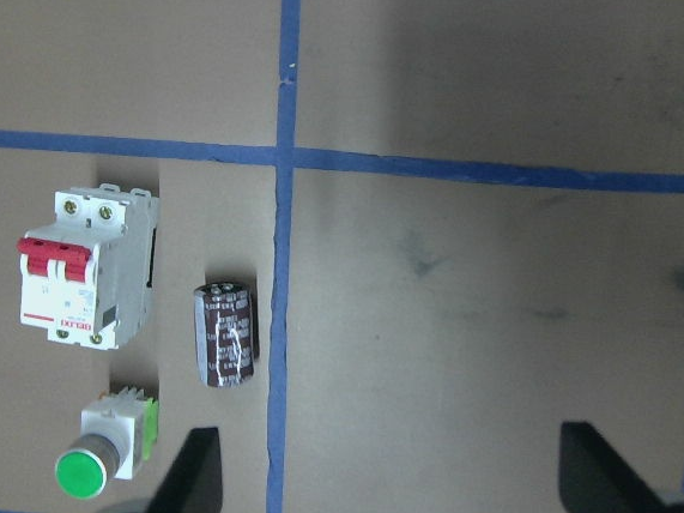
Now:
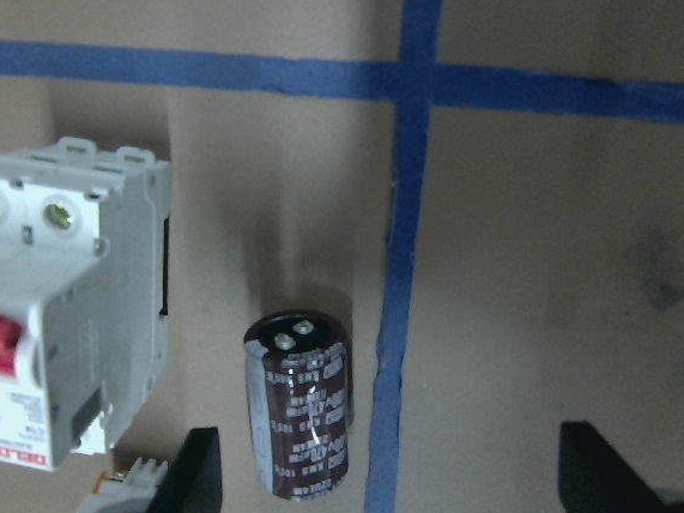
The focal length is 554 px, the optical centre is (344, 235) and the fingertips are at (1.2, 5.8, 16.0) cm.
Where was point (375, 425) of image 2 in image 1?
[271, 356]
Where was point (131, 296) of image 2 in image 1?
[134, 265]
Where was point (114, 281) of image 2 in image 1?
[128, 251]
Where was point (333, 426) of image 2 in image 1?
[242, 339]
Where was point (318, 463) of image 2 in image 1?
[233, 362]
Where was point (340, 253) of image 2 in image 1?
[249, 248]
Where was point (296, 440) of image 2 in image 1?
[220, 345]
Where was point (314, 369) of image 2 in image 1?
[230, 302]
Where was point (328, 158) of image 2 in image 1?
[242, 195]
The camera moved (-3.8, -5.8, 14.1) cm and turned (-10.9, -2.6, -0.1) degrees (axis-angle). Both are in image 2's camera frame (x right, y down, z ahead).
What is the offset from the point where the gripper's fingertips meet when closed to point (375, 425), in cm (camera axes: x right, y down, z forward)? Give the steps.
Match in image 1: (271, 356)
Lens distortion: small
Without the rotation = (271, 356) rotated by (10.9, 2.6, 0.1) degrees = (298, 248)
Parallax in y = 248 - 425 = -177 px
Pixels from centre = 248 - 235 = 13 px
Depth = (focal length · move down - pixels from centre · move ahead) / parallax = (554 · (-5.8) - 13 · 14.1) / (-177) = (-3213.2 - 183.3) / (-177) = -3396.5 / (-177) = 19.2 cm
Right of the camera = (x - centre x) · depth / focal length = (375 - 344) · 19.2 / 554 = 1.1 cm
Down from the camera = (y - centre y) · depth / focal length = (425 - 235) · 19.2 / 554 = 6.6 cm
Offset = (right, down, depth) - fingertips = (1.1, 6.6, 19.2) - (1.2, 5.8, 16.0) = (-0.1, 0.8, 3.2) cm
Would closing now pinch that exact spot? no
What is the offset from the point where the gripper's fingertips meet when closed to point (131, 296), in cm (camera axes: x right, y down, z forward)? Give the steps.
Match in image 1: (134, 265)
Lens distortion: small
Without the rotation = (134, 265) rotated by (10.9, 2.6, 0.1) degrees = (161, 159)
Parallax in y = 159 - 296 = -137 px
Pixels from centre = 159 - 235 = -76 px
Depth = (focal length · move down - pixels from centre · move ahead) / parallax = (554 · (-5.8) - (-76) · 14.1) / (-137) = (-3213.2 - (-1071.6)) / (-137) = -2141.6 / (-137) = 15.6 cm
Right of the camera = (x - centre x) · depth / focal length = (131 - 344) · 15.6 / 554 = -6.0 cm
Down from the camera = (y - centre y) · depth / focal length = (296 - 235) · 15.6 / 554 = 1.7 cm
Offset = (right, down, depth) - fingertips = (-6.0, 1.7, 15.6) - (1.2, 5.8, 16.0) = (-7.2, -4.1, -0.4) cm
Would closing now pinch that exact spot? no
